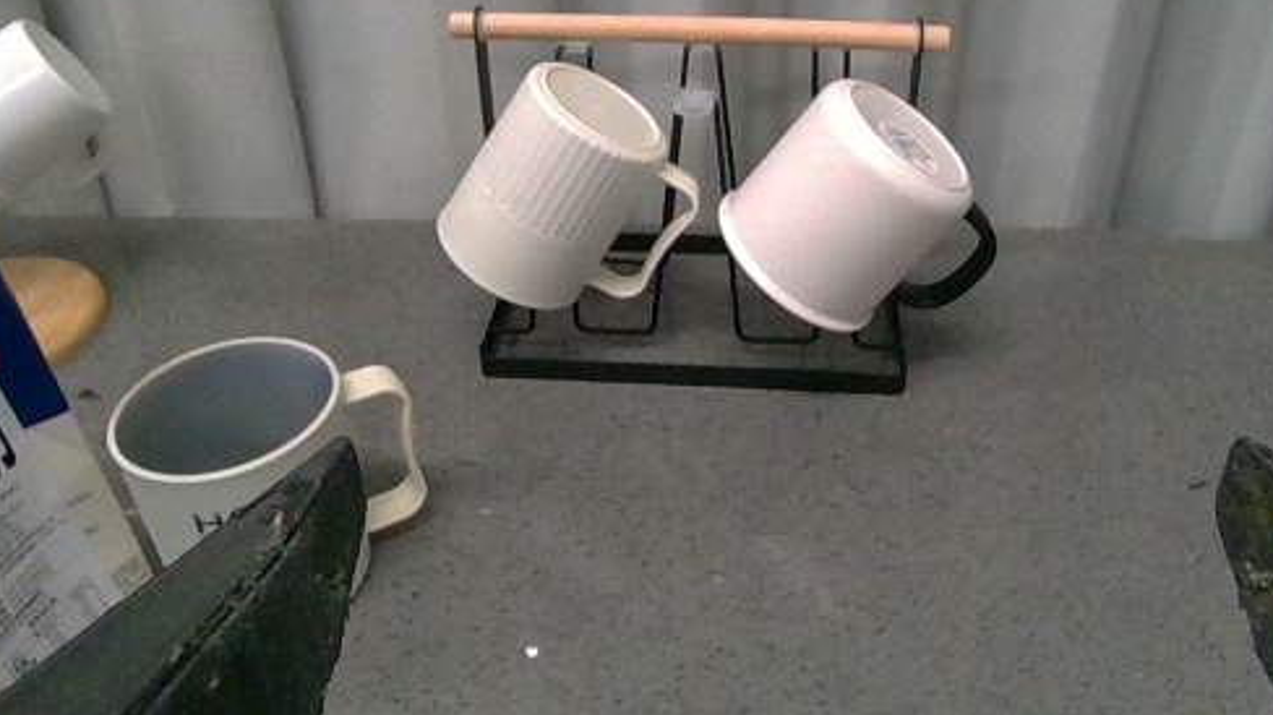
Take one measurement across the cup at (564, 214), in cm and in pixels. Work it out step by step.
Physical size ≈ 11.3 cm
Edge pixels: (509, 298), (637, 105)
Size in the image = √((637 − 509)² + (298 − 105)²) = 232 px
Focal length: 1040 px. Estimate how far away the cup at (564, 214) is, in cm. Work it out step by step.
Depth = focal length × physical size / size in the image = 1040 × 11.3 / 232 = 50.7 cm
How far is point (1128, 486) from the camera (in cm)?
48.5
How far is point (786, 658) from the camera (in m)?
0.41
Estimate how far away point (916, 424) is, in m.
0.53
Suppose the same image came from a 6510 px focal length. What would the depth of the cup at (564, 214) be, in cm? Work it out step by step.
Depth = focal length × physical size / size in the image = 6510 × 11.3 / 232 = 317.1 cm
